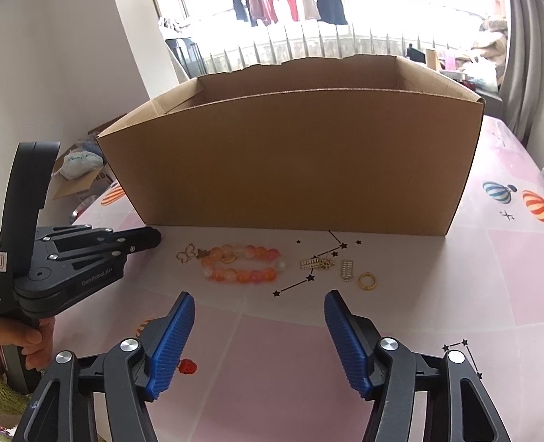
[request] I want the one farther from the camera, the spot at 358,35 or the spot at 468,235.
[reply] The spot at 358,35.
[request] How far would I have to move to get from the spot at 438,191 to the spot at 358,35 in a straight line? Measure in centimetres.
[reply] 208 centimetres.
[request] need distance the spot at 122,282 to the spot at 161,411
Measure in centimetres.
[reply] 13 centimetres.
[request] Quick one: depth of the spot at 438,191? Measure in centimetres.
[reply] 14 centimetres.
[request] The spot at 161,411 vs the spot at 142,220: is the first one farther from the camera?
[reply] No.
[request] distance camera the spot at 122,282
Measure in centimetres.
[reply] 19 centimetres.
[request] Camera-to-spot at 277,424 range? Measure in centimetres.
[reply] 9 centimetres.
